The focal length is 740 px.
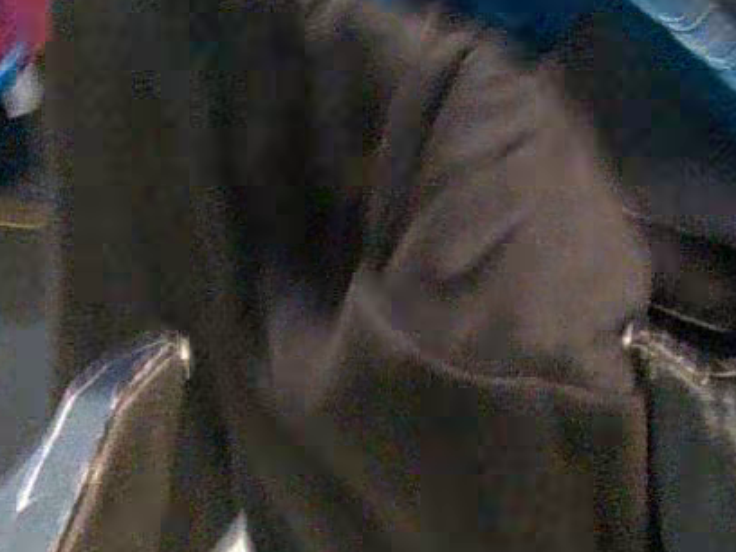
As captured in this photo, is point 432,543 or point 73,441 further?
point 432,543

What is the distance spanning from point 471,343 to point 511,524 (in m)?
0.024

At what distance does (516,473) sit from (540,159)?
0.139ft

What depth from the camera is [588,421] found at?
3.58 inches

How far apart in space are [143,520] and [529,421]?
0.049 meters

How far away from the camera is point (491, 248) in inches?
3.87

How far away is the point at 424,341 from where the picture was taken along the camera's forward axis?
0.335ft

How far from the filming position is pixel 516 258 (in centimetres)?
9.7

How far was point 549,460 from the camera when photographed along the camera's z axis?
0.094 metres

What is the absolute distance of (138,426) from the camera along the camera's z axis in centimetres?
8.6

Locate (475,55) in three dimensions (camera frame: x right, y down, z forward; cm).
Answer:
(1.6, -3.2, 10.5)

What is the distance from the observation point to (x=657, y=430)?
0.089 m

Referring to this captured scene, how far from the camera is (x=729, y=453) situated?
7.7 centimetres

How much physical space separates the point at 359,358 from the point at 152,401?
0.104 ft

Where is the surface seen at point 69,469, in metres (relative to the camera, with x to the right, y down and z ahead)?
(-0.030, 0.020, 0.075)

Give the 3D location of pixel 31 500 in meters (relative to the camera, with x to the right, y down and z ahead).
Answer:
(-0.033, 0.022, 0.072)

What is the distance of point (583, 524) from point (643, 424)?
0.015 m

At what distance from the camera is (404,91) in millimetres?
106
